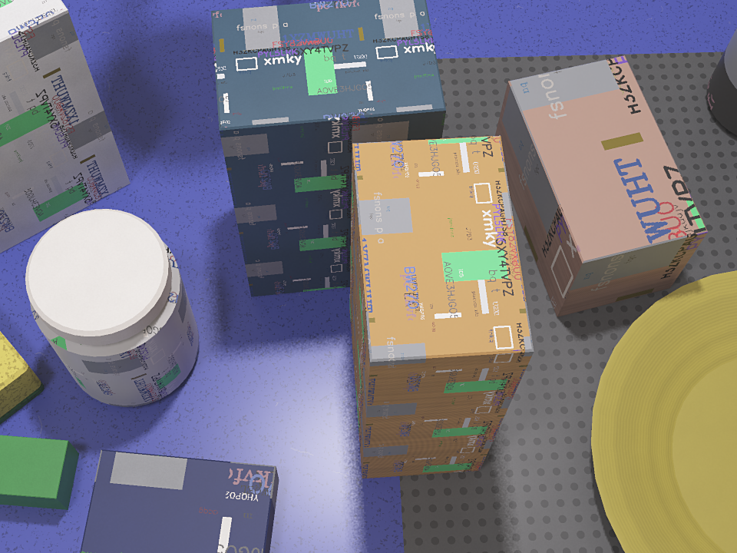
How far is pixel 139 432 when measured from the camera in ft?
1.833

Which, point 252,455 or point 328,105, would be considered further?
point 252,455

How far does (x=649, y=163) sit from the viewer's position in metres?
0.555

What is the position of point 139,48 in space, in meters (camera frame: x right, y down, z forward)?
(-0.147, -0.146, 0.667)

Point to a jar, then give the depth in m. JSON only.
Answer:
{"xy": [113, 306], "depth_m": 0.480}

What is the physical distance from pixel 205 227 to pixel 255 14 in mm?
178

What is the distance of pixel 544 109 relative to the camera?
1.864 feet

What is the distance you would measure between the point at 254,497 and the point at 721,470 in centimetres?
24.7

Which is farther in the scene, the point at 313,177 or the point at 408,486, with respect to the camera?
the point at 408,486

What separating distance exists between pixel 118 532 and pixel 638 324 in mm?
295

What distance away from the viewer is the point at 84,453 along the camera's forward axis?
1.814 feet

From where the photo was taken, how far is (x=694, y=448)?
55.7 cm

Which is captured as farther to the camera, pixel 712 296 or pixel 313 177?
pixel 712 296

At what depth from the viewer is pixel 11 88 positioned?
50.0 cm

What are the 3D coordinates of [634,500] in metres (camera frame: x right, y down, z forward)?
(0.137, 0.115, 0.535)

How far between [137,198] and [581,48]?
299 mm

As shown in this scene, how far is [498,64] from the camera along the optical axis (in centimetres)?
66.8

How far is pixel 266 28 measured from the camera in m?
0.462
